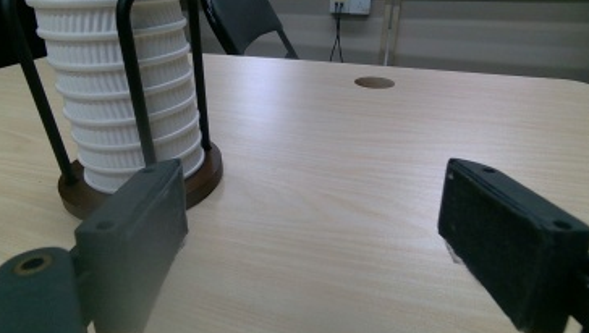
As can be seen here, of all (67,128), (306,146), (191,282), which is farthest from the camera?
(67,128)

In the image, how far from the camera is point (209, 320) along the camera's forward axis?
0.495 feet

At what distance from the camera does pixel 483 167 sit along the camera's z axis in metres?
0.092

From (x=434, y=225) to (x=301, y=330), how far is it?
103 millimetres

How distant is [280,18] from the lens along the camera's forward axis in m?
1.618

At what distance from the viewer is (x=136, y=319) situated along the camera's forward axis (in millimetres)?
70

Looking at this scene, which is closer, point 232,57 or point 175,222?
point 175,222

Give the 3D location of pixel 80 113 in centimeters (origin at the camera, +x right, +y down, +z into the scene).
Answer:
(-11.7, -2.9, 18.6)

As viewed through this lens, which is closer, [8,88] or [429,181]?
[429,181]

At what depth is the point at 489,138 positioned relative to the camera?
30.4 cm

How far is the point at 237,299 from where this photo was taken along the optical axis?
16.0 centimetres

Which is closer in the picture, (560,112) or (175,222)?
(175,222)

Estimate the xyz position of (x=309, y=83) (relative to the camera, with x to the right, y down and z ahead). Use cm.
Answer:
(1.9, -10.5, 43.9)

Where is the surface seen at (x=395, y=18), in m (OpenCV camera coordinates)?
(0.430, -0.631, 1.489)

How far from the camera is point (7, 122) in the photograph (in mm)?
335

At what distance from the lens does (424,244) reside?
0.192m

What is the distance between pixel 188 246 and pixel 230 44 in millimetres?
674

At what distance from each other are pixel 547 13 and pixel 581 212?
1.522m

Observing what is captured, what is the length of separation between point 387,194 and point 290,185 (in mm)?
64

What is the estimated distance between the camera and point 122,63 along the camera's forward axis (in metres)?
0.171

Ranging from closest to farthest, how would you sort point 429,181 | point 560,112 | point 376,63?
point 429,181 → point 560,112 → point 376,63

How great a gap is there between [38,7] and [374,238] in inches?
8.11
